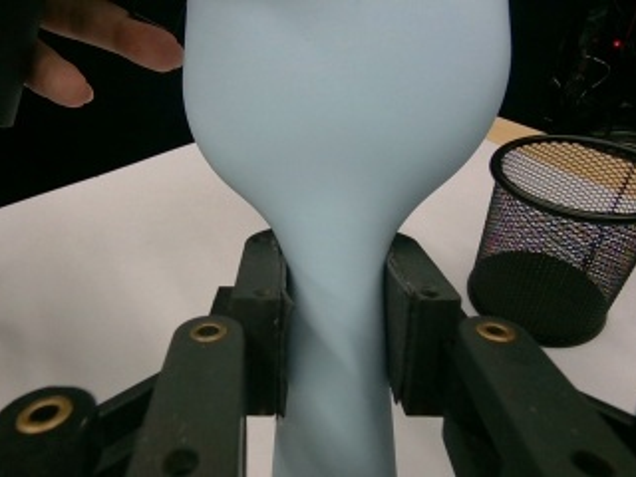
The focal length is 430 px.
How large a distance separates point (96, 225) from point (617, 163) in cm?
40.2

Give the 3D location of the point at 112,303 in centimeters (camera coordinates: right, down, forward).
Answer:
(-15.3, 4.8, 31.1)

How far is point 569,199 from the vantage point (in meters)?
0.29

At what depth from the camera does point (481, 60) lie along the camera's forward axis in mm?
69

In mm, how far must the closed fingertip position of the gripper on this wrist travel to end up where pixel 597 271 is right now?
184

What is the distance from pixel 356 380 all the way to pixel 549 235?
0.18 m

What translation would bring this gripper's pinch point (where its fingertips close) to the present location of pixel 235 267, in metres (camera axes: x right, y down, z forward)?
(-0.067, 0.016, 0.223)

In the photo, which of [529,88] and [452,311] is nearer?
[452,311]

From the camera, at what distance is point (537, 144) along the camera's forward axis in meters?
0.27

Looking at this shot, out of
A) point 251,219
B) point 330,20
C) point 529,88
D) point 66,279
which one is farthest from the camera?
point 529,88

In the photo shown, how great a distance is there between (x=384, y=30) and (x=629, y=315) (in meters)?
0.30

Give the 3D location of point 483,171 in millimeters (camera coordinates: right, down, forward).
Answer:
(159, -64, 426)

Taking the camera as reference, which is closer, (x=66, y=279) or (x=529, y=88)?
(x=66, y=279)

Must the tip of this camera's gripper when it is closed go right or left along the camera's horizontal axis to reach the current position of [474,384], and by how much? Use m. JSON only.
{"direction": "right", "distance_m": 0.021}

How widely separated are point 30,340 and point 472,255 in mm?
324

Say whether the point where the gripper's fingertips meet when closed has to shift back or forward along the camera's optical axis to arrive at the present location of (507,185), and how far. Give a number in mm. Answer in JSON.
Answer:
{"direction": "forward", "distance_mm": 116}

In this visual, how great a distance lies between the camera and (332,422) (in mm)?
80

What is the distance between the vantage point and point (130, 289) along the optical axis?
322 millimetres

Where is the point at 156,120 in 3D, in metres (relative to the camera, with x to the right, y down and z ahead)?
(-0.329, -0.240, 0.855)

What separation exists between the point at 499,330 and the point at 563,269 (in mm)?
188

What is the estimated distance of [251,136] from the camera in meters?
0.07

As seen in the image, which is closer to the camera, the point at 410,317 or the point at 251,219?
the point at 410,317

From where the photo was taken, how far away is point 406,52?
0.218 feet

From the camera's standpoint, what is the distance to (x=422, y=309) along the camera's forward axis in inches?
2.82

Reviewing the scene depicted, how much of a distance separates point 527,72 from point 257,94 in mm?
1777

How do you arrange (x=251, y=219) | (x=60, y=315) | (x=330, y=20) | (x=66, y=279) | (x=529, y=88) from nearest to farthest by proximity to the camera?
(x=330, y=20)
(x=60, y=315)
(x=66, y=279)
(x=251, y=219)
(x=529, y=88)

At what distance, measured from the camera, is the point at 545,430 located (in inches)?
2.02
